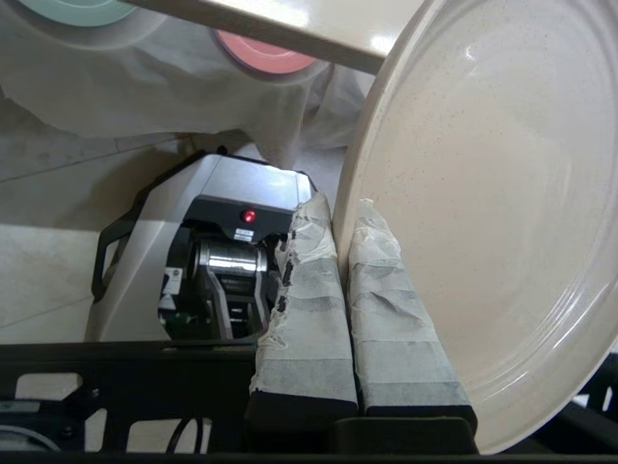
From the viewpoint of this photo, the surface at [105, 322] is 85cm away.
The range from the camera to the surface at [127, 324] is 87cm.
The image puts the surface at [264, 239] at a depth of 101cm.
